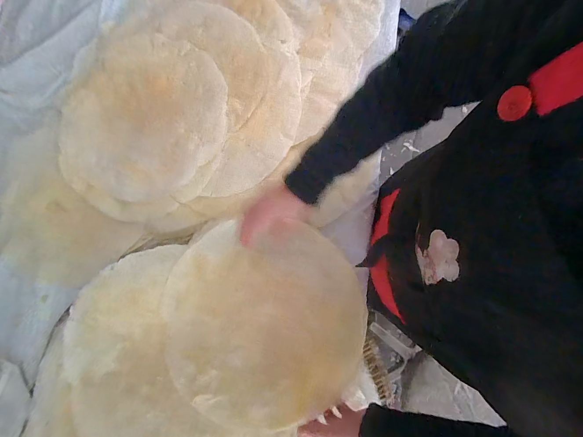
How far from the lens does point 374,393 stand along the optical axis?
50.6 cm

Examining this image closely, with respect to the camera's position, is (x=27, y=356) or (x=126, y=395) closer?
(x=126, y=395)

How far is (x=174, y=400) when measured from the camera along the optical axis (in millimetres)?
491

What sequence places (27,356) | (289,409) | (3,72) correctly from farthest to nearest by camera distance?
(3,72) → (27,356) → (289,409)

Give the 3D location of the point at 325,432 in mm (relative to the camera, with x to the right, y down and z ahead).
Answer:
(47, 294, 384)

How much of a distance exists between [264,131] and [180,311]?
38.9 centimetres

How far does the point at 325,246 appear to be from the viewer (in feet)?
1.879

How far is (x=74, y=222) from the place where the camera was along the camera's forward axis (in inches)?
24.11

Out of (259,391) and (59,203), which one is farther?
(59,203)

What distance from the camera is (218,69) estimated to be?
0.601 metres

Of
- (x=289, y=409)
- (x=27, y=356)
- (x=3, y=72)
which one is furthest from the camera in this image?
(x=3, y=72)

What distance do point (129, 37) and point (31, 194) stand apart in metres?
0.416

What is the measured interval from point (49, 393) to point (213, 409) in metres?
0.298

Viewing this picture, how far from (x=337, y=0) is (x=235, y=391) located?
85.4 cm

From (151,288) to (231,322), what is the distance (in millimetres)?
163

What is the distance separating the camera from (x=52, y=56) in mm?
678

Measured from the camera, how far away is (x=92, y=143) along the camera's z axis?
597 mm

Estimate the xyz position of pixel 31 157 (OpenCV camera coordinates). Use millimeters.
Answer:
(-584, -137, 631)

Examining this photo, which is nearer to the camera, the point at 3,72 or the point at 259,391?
the point at 259,391

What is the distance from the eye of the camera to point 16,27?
26.76 inches

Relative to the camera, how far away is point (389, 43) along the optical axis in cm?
64.4

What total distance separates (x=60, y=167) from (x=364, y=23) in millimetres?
757

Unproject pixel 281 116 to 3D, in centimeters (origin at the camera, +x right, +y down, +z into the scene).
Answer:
(-2.2, -21.5, 59.1)
